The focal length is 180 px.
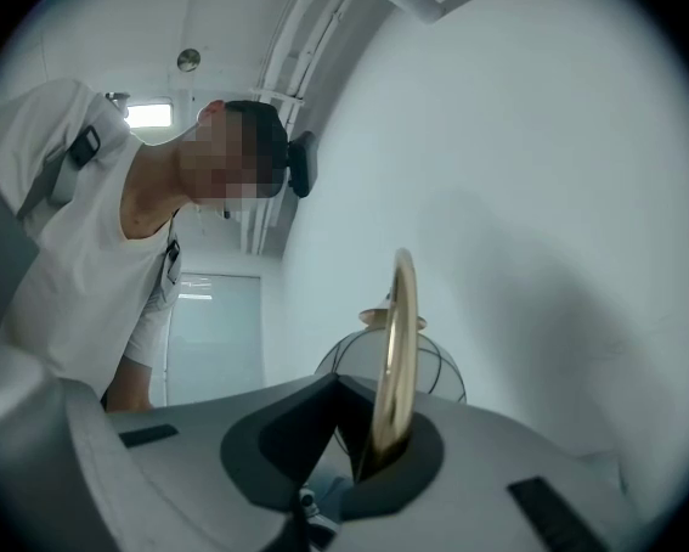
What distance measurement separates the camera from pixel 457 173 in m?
0.391

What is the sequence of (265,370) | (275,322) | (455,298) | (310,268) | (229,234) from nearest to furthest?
1. (455,298)
2. (310,268)
3. (265,370)
4. (275,322)
5. (229,234)

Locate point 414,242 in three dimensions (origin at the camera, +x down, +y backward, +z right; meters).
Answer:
(-0.100, -0.523, 0.209)

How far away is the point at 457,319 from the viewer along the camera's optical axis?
0.391 meters

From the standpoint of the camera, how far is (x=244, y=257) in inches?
103.48

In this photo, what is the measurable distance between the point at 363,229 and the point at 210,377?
2.449 meters

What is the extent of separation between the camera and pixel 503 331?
29.2 centimetres

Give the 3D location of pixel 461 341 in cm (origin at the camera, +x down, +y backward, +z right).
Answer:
(15.0, -37.5, 27.4)

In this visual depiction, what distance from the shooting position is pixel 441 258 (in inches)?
17.36

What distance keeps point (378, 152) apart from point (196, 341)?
270.9 centimetres

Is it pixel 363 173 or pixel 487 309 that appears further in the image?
pixel 363 173

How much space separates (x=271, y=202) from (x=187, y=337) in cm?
203.4

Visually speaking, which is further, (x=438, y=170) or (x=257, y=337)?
(x=257, y=337)

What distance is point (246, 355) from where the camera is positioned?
6.641 ft

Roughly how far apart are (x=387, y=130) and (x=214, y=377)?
2.787 metres

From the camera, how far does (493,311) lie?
1.037 feet

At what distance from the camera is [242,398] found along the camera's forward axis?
0.064 metres

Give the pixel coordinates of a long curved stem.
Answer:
(395, 339)
